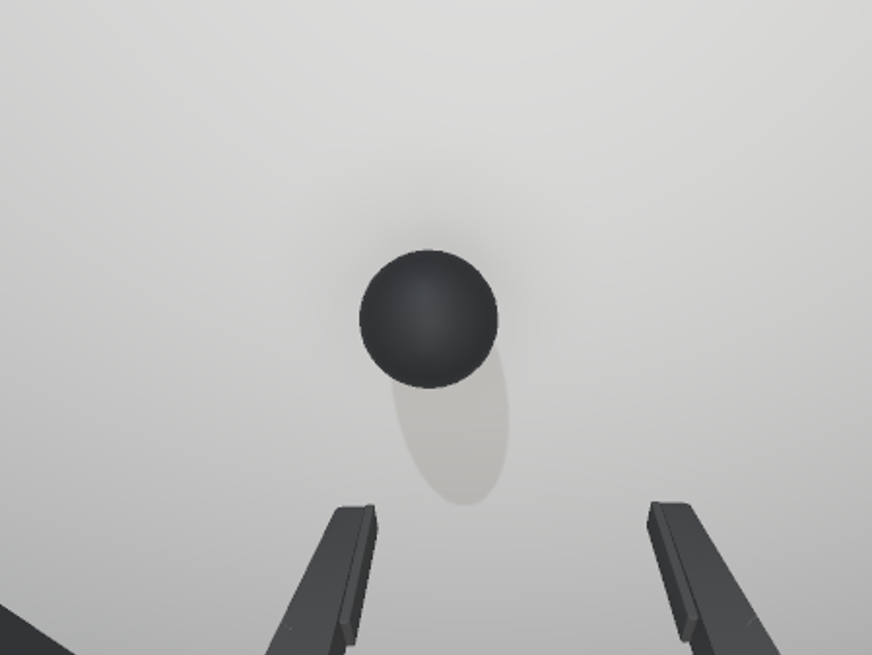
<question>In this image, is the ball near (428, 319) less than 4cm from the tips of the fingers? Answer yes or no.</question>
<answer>No.</answer>
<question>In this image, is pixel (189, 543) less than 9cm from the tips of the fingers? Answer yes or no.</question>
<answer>No.</answer>
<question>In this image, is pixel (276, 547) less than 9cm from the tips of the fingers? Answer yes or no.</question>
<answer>No.</answer>
